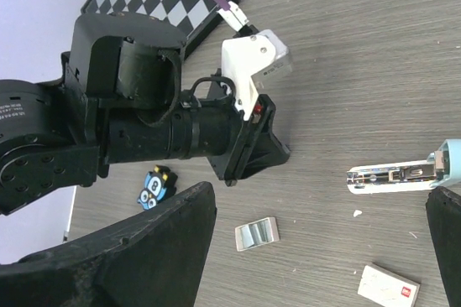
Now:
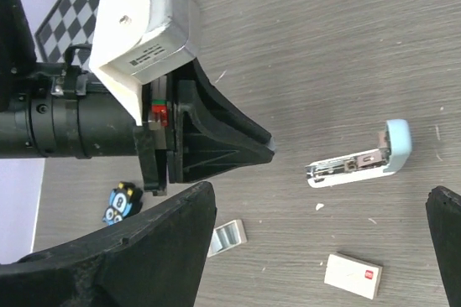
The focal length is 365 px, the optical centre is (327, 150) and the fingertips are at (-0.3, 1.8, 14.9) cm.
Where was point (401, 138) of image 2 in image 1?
out of view
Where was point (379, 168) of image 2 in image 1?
[427, 182]
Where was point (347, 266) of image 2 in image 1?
[383, 280]
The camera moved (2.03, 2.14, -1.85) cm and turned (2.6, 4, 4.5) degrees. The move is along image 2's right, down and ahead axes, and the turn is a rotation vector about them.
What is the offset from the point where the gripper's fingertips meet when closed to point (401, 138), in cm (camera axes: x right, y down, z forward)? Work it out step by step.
Same point in image 1: out of view, so can't triangulate
Estimated depth ≈ 27.3 cm
Right of the camera = (x - centre x) × depth / focal length = (401 - 327) × 27.3 / 365 = 5.5 cm
Down from the camera = (y - centre y) × depth / focal length = (138 - 150) × 27.3 / 365 = -0.9 cm
Offset = (right, down, depth) - fingertips = (5.5, -0.9, 27.3) - (-0.3, 1.8, 14.9) = (5.8, -2.7, 12.4) cm
Would closing now pinch that exact spot? no
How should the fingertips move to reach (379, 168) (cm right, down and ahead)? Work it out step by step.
Same point in image 1: (427, 182)
Lens distortion: small
Corrected for the turn = (427, 182) rotated by (-2.6, -4, -4.5) degrees = (403, 191)
Parallax in x = 403 - 379 = 24 px
Pixels from centre = 403 - 327 = 76 px
Depth = (focal length × move right - pixels from centre × move ahead) / parallax = (365 × 2.03 - 76 × (-1.85)) / 24 = (740.95 - (-140.6)) / 24 = 881.55 / 24 = 36.7 cm
Right of the camera = (x - centre x) × depth / focal length = (379 - 327) × 36.7 / 365 = 5.2 cm
Down from the camera = (y - centre y) × depth / focal length = (168 - 150) × 36.7 / 365 = 1.8 cm
Offset = (right, down, depth) - fingertips = (5.2, 1.8, 36.7) - (-0.3, 1.8, 14.9) = (5.5, 0.0, 21.8) cm
Would closing now pinch that exact spot? no
